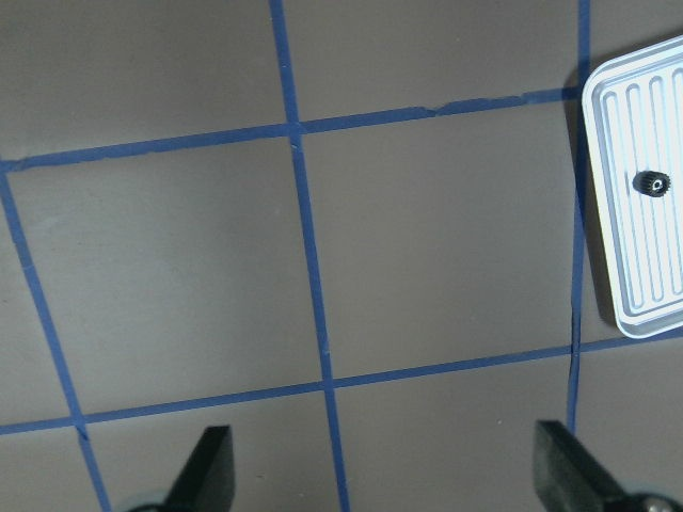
the black toothed bearing gear up/down from approach axis (gripper frame) - 90 mm up
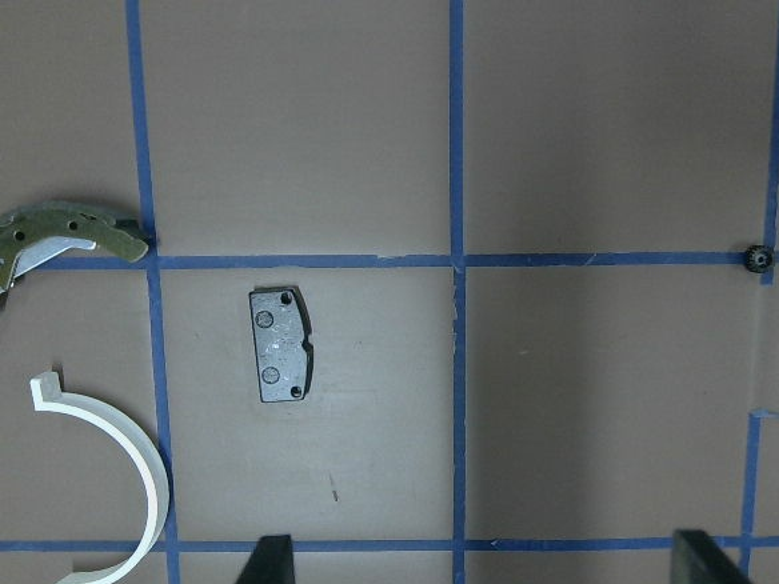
the small black bearing gear up/down from approach axis (gripper frame) - 72 mm up
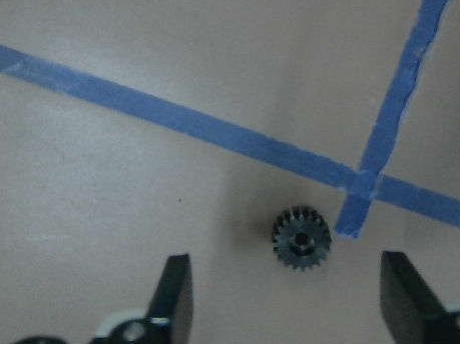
the small dark bearing gear up/down from approach axis (gripper frame) - 10 mm up
